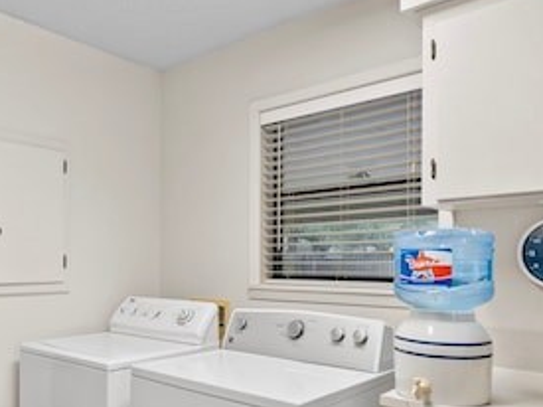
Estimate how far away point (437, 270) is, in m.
1.579
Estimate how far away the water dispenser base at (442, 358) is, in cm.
145.0
